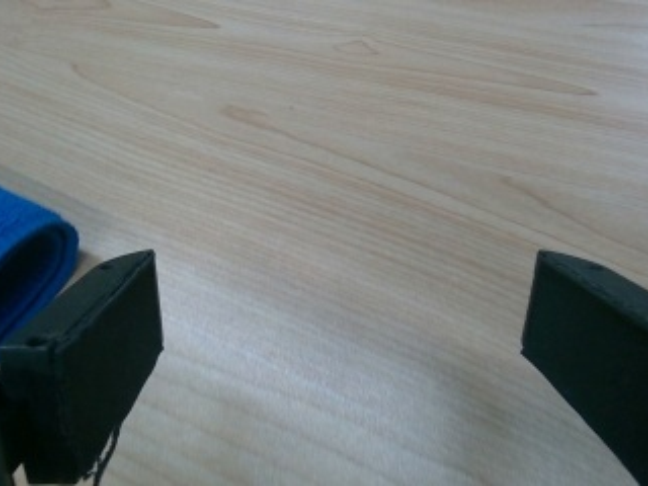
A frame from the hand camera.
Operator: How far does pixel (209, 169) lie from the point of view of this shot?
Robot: 17.1 centimeters
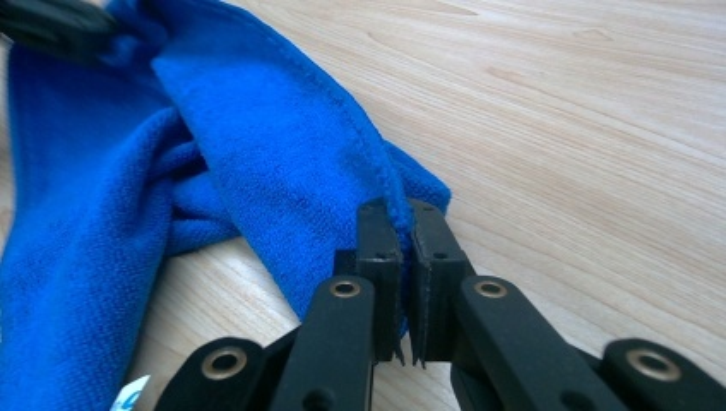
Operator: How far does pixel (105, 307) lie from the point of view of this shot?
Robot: 11.9 centimeters
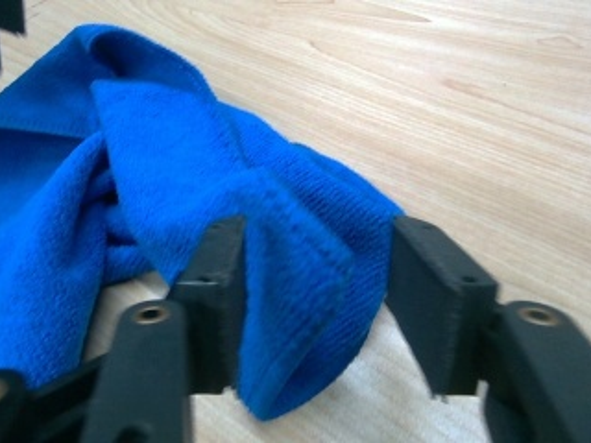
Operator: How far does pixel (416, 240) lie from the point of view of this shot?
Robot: 8.5 centimeters
